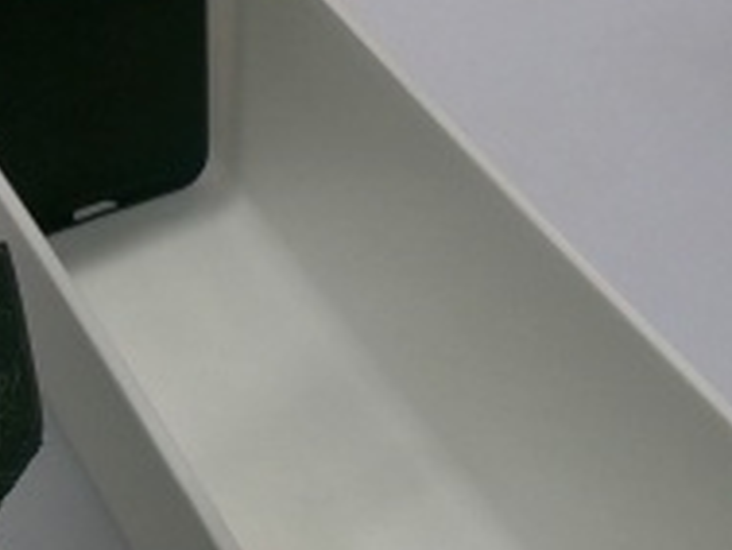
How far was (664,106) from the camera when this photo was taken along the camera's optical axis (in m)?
0.379

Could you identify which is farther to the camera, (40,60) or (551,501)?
(40,60)

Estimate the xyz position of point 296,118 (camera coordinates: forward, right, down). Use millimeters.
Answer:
(244, -20, -44)

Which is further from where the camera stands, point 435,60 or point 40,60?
point 435,60

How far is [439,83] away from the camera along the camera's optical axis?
361 millimetres

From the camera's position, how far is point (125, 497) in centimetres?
17.6

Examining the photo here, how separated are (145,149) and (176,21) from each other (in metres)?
0.044

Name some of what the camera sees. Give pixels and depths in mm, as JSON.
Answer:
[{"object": "bin", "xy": [489, 520], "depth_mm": 226}]

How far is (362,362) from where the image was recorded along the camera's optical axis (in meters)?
0.255

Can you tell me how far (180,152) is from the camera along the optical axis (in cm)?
27.9

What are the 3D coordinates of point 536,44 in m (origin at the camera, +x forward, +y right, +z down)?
(0.392, 0.079, -0.105)

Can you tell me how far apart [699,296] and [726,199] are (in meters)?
0.060

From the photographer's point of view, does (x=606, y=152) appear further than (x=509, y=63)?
No

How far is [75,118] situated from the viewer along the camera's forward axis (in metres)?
0.247

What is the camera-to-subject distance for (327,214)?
24.7 cm

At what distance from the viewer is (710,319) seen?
299 millimetres

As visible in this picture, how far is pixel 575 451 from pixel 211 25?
16.1 centimetres

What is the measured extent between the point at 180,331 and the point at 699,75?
0.920 feet
